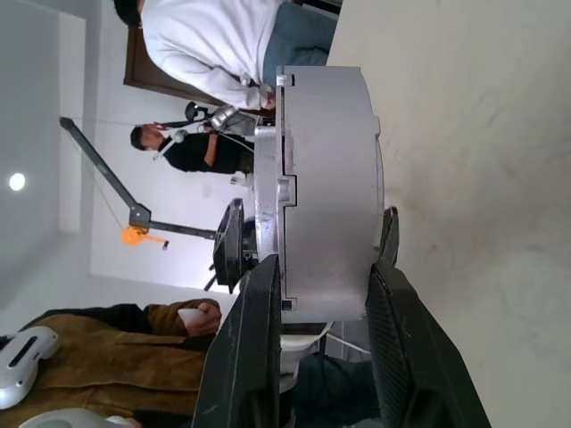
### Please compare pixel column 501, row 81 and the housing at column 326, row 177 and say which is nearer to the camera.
The housing at column 326, row 177, by the look of it.

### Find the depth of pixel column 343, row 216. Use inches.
Approximately 3.3 inches.

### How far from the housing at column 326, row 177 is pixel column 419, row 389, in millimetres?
The distance is about 48 millimetres.

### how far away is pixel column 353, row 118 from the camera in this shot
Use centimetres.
Looks like 8.9 centimetres.

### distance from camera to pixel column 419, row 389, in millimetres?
It's 61 millimetres away.

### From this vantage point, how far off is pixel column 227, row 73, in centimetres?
Maybe 129.3 centimetres.

